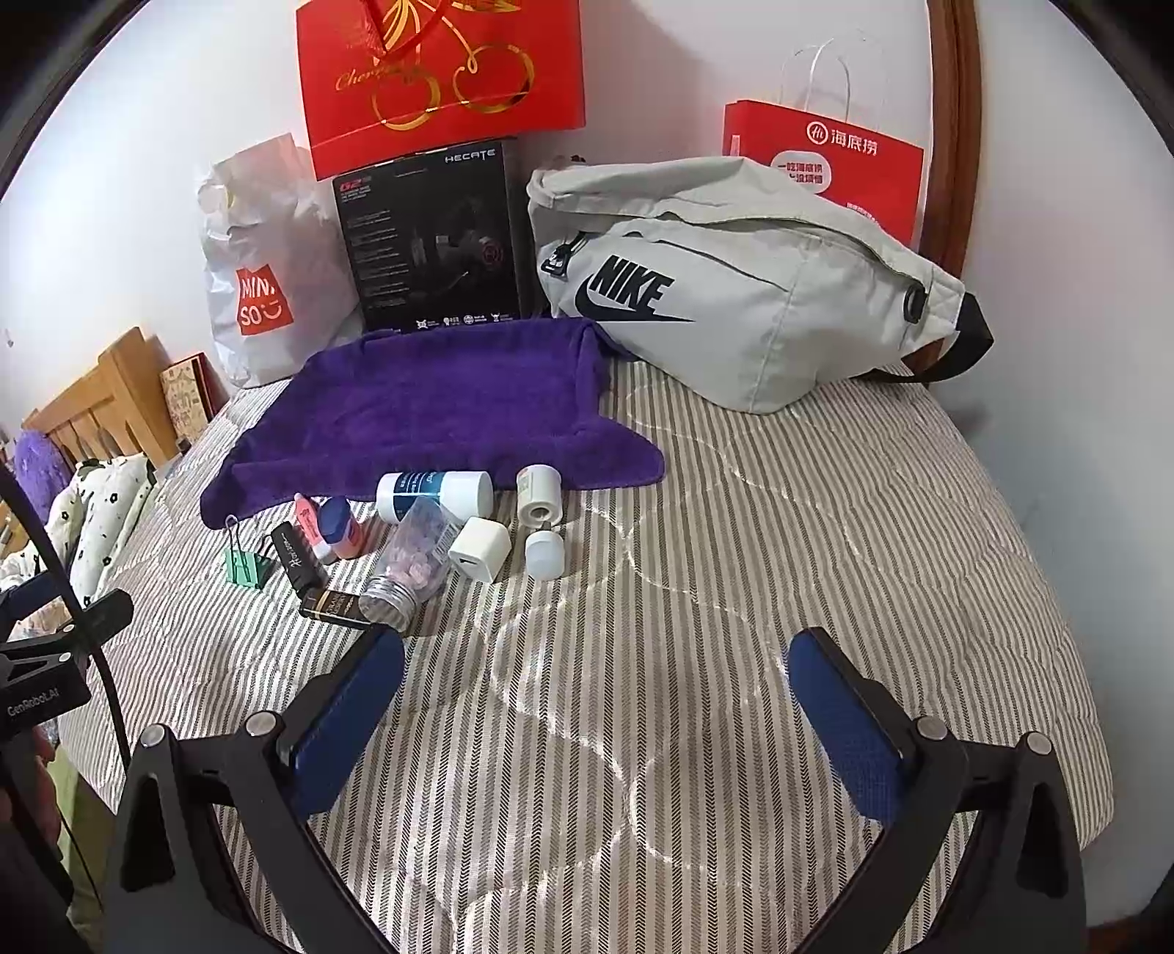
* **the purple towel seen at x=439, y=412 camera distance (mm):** 388
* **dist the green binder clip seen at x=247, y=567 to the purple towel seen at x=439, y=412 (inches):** 9
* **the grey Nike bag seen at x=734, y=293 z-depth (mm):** 306
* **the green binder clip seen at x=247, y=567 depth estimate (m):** 0.26
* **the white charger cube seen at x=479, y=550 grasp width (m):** 0.03
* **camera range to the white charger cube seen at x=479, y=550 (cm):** 25
